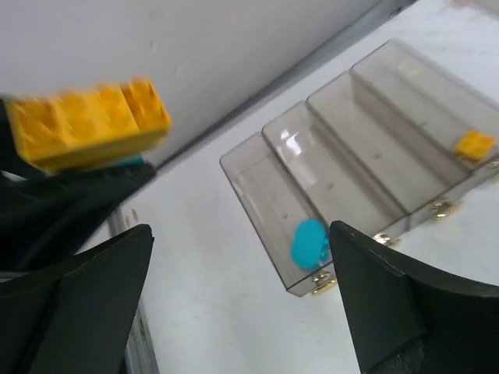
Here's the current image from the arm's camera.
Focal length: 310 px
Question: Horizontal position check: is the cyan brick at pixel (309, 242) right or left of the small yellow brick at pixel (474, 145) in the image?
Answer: left

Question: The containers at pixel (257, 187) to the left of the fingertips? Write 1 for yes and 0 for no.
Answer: 0

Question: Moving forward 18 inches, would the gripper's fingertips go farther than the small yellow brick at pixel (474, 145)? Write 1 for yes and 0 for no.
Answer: 1

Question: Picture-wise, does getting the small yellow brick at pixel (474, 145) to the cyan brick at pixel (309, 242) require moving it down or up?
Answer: down

